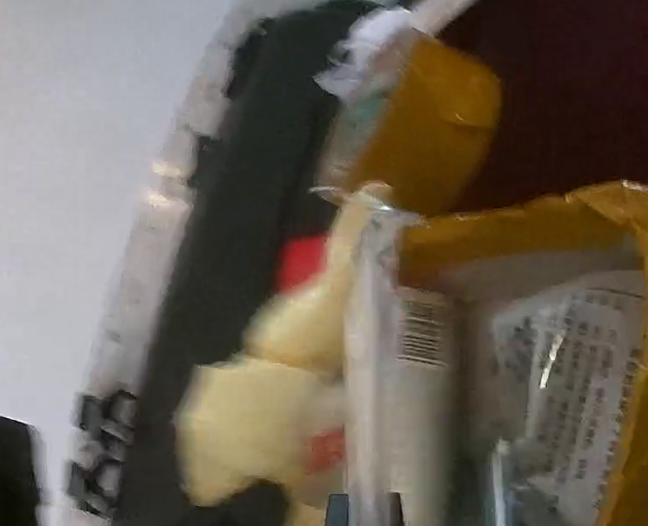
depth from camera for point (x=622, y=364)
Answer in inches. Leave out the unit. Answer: 4.2
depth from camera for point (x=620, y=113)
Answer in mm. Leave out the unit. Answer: 161
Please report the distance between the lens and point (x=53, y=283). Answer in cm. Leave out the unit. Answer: 126.6
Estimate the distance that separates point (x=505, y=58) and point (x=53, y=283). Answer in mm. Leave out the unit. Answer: 1292
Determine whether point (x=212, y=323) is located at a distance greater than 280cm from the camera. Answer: no
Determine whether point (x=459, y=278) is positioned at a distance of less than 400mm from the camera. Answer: yes
